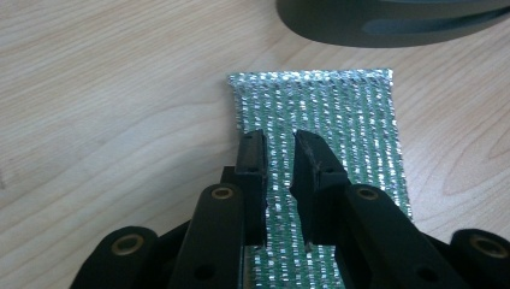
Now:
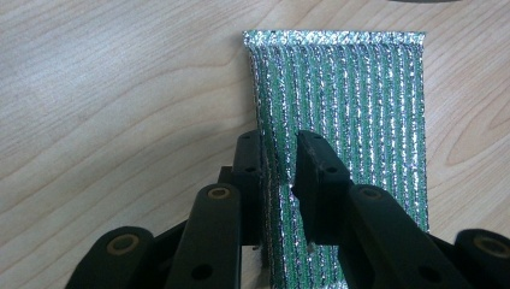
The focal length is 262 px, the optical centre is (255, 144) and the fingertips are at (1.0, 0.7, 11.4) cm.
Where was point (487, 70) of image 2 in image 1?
[474, 101]
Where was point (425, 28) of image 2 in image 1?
[398, 67]
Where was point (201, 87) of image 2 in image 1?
[195, 119]
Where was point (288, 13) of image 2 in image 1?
[269, 62]
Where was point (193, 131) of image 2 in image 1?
[187, 154]
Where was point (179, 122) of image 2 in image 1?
[177, 146]
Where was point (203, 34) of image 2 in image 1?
[199, 79]
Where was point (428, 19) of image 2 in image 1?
[401, 61]
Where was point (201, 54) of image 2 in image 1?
[197, 94]
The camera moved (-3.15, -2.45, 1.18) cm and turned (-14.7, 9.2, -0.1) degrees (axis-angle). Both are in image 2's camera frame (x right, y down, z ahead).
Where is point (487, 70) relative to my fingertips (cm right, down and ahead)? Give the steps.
In image 1: (474, 101)
Lens distortion: small
Corrected for the turn = (474, 101) rotated by (14.7, -9.2, 0.1) degrees = (423, 37)
Disparity in x = 423 - 487 = -64 px
Pixels from centre = 423 - 255 = 168 px
Depth = (focal length * move right - pixels from centre * move ahead) / disparity = (262 * (-3.15) - 168 * 1.18) / (-64) = (-825.3 - 198.24) / (-64) = -1023.54 / (-64) = 16.0 cm
Right of the camera ≈ 14.4 cm
Down from the camera ≈ -4.6 cm
From the fingertips = (right, down, depth) - fingertips = (14.4, -4.6, 16.0) - (1.0, 0.7, 11.4) = (13.4, -5.3, 4.6) cm
Between the fingers? no
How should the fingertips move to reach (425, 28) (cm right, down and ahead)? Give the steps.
In image 1: (398, 67)
Lens distortion: small
Corrected for the turn = (398, 67) rotated by (14.7, -9.2, 0.1) degrees = (360, -4)
Disparity in x = 360 - 425 = -65 px
Pixels from centre = 360 - 255 = 105 px
Depth = (focal length * move right - pixels from centre * move ahead) / disparity = (262 * (-3.15) - 105 * 1.18) / (-65) = (-825.3 - 123.9) / (-65) = -949.2 / (-65) = 14.6 cm
Right of the camera ≈ 9.6 cm
Down from the camera ≈ -6.6 cm
From the fingertips = (right, down, depth) - fingertips = (9.6, -6.6, 14.6) - (1.0, 0.7, 11.4) = (8.6, -7.3, 3.2) cm
Between the fingers? no
